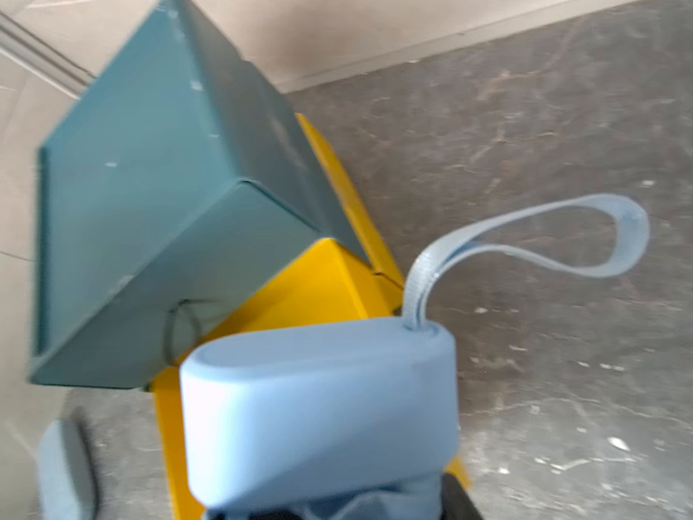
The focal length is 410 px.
From the camera's point of view, how much farther is the point at (x=653, y=355) than the point at (x=244, y=137) in millimetres?
Answer:
41 mm.
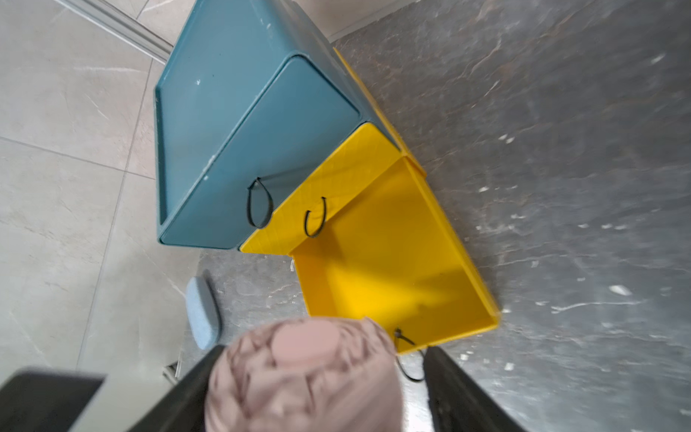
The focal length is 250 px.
From the camera's point of view, how much farther is the point at (x=403, y=181) than the point at (x=183, y=213) in millimetres?
Answer:
136 mm.
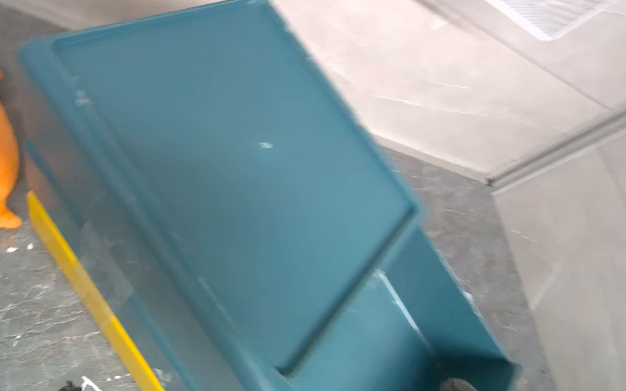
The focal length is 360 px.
From the camera's point of view, how much farther is the point at (x=328, y=86) than the point at (x=210, y=299) in millimetres?
Answer:
115 mm.
